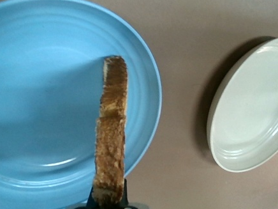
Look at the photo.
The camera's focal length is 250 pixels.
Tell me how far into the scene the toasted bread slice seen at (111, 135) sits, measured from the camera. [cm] 12.9
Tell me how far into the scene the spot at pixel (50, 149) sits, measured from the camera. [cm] 23.2
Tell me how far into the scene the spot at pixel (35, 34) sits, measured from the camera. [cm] 18.8
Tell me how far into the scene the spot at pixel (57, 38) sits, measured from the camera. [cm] 19.8
